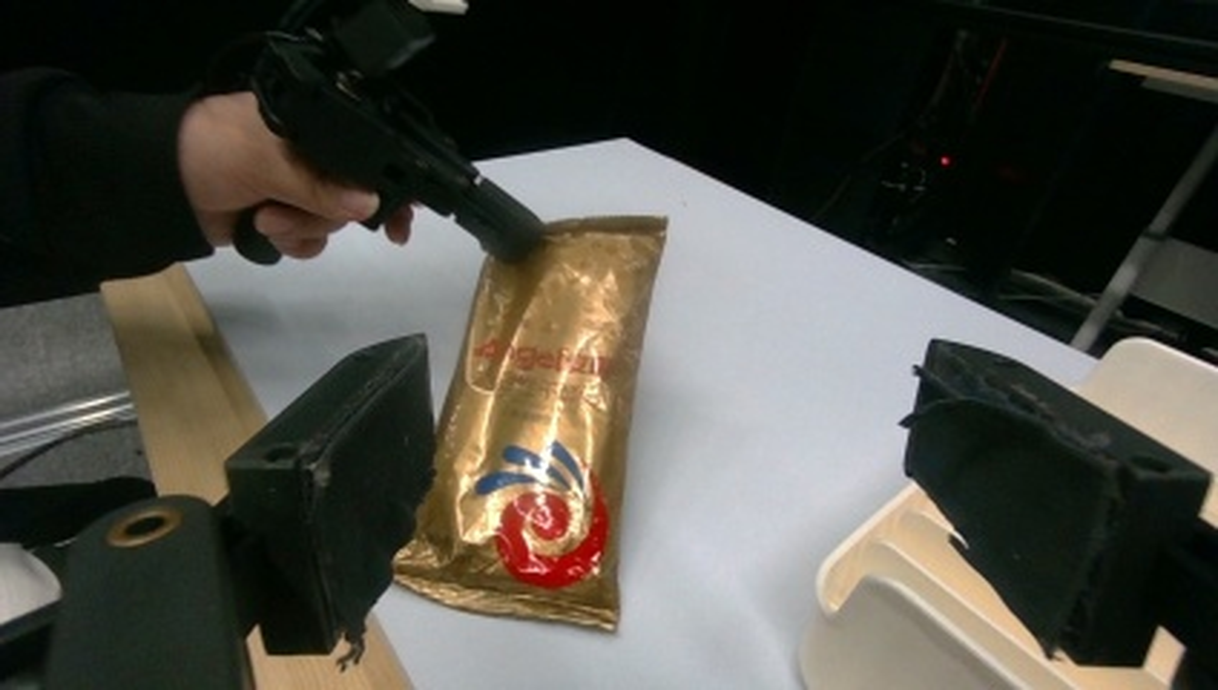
To push the white divided tray at column 920, row 628 out of the shot without it ever being centred, should the camera turn right or left? left
Moving sideways, through which edge could the white divided tray at column 920, row 628 leave the frame only after the longer trip: left or right? left
